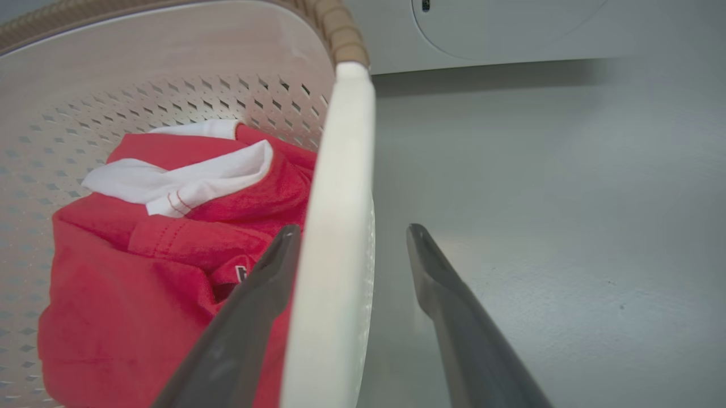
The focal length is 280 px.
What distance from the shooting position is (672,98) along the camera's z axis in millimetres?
185

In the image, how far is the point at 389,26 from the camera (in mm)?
185

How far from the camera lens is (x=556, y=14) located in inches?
6.60

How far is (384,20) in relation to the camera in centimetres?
18.2
